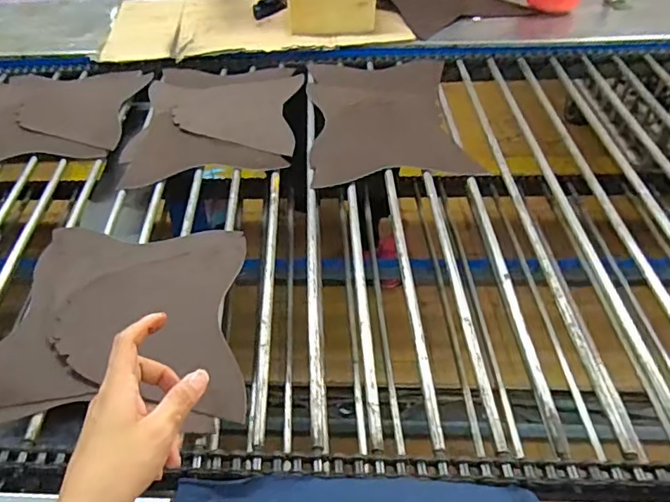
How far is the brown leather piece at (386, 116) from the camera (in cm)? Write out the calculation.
Edges: (310, 165), (482, 165)
Physical size ≈ 29.3 cm
Size in the image = 482 - 310 = 172 px
Focal length ≈ 550 px
Depth = focal length * physical size / size in the image = 550 * 29.3 / 172 = 93.7 cm
